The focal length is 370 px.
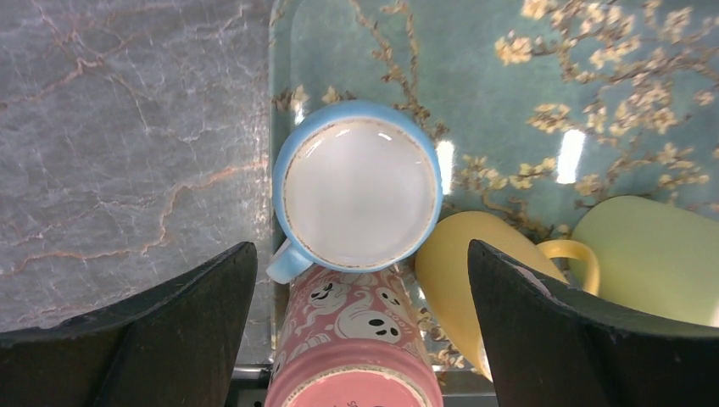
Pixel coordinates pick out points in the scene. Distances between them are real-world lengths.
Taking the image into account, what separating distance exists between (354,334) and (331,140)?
0.288ft

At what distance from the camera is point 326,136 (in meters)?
0.156

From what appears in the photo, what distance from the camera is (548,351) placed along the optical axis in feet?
0.276

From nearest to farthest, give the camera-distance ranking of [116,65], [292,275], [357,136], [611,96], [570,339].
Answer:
1. [570,339]
2. [357,136]
3. [292,275]
4. [116,65]
5. [611,96]

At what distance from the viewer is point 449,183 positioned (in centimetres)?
26.1

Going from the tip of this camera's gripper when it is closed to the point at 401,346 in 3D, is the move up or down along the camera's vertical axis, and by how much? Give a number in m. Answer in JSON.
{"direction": "down", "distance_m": 0.046}

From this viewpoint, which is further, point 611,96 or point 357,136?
point 611,96

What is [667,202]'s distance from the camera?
0.919ft

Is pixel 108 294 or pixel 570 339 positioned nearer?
pixel 570 339

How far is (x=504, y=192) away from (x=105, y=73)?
27.9 cm

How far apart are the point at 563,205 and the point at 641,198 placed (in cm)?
5.5

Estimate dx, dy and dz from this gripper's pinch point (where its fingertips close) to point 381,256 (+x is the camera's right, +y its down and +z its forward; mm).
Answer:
(9, 6, 24)

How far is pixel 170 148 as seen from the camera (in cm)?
24.5

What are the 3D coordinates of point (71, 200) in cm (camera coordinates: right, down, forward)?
(-20.0, -0.3, 24.7)

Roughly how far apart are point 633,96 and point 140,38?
334mm

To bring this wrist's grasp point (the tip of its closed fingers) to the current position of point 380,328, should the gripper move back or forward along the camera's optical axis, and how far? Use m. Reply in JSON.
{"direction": "forward", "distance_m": 0.024}

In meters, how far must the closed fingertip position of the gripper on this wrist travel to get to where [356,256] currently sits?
0.024

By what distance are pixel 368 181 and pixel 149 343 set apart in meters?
0.106

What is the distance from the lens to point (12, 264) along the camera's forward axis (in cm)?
25.4

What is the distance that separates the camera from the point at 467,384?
0.987 ft

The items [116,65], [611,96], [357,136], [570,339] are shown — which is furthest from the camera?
[611,96]

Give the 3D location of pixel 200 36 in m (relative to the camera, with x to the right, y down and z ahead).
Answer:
(-0.104, -0.106, 0.229)

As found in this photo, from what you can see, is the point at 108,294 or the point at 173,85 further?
the point at 108,294

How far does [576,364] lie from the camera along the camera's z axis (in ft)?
0.239

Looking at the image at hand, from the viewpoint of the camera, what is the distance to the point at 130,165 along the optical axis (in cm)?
24.5

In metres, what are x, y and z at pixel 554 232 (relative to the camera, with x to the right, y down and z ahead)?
(0.143, 0.021, 0.277)

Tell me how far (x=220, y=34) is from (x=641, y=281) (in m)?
0.300
